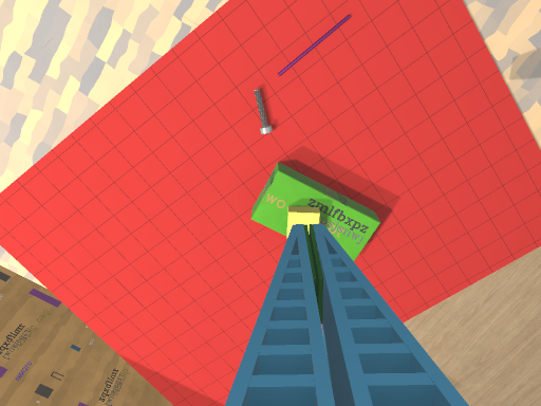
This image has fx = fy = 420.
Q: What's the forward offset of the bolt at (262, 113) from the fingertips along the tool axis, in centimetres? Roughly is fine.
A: Approximately 27 cm
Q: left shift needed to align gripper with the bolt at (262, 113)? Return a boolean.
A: True
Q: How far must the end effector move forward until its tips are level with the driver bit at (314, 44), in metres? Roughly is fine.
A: Approximately 0.28 m
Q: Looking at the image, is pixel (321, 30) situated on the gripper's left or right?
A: Right
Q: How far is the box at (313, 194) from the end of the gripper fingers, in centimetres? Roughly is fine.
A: Approximately 26 cm
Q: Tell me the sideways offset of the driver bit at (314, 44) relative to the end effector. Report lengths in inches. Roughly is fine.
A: Right 1 in
